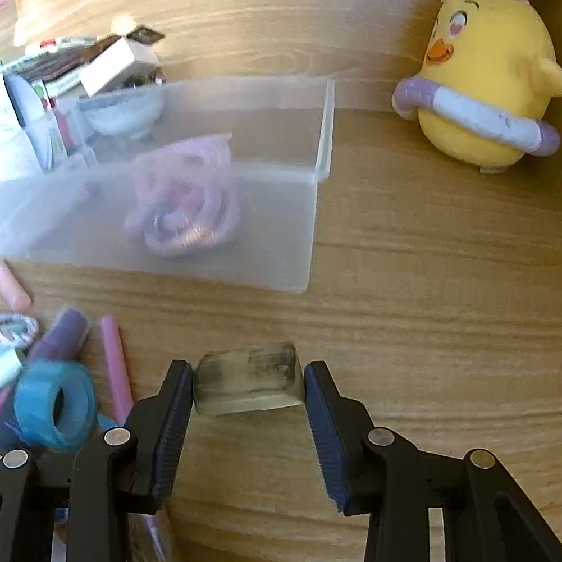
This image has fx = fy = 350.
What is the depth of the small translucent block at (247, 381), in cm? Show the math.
Real span ≈ 2.3 cm
Opposite edges: (244, 347), (251, 411)
Span in the image = √((251 − 244)² + (411 − 347)²) = 64 px
Depth = focal length × real span / span in the image = 350 × 2.3 / 64 = 12.6 cm
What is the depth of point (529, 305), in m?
0.155
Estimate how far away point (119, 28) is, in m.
0.326
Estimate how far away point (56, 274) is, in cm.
21.5
